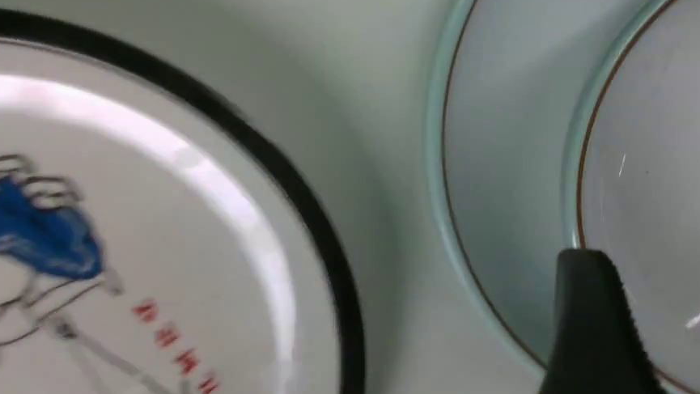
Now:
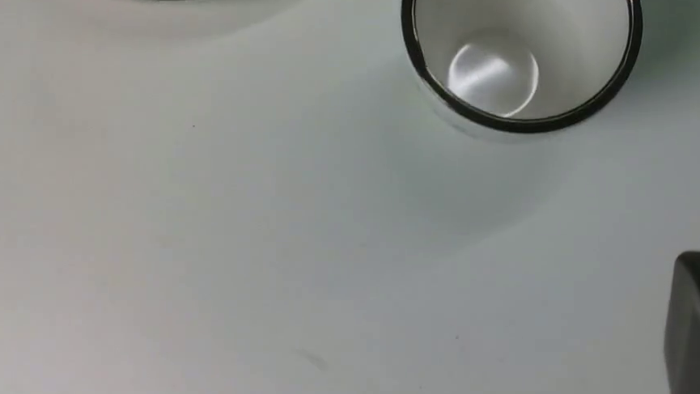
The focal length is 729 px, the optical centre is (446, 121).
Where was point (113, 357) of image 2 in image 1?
out of view
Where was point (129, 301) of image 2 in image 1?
out of view
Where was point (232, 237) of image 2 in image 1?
out of view
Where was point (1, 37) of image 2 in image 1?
out of view
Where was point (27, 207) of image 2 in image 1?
out of view
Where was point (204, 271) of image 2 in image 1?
out of view
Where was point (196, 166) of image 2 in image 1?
out of view
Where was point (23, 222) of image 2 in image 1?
out of view
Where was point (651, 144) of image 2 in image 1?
out of view
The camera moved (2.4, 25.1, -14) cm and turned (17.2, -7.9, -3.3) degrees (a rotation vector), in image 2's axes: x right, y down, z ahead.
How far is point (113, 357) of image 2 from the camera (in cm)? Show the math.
In image 1: out of view, so can't triangulate
Depth by eye ~ 27.2 cm
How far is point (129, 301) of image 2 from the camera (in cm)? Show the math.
In image 1: out of view, so can't triangulate
Depth by eye ~ 27.7 cm
